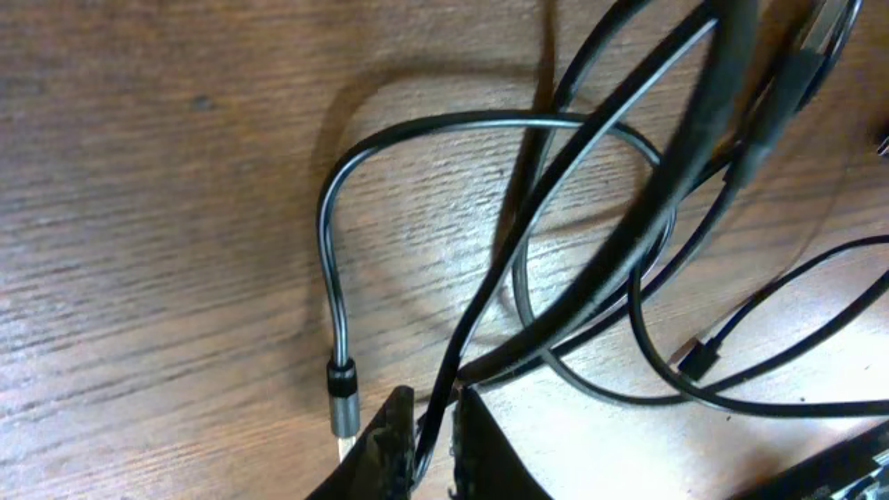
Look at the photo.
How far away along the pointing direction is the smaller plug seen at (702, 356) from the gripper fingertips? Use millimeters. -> 90 mm more.
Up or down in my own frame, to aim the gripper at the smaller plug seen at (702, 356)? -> Move the gripper down.
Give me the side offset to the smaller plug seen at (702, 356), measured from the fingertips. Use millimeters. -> 116 mm right, approximately.
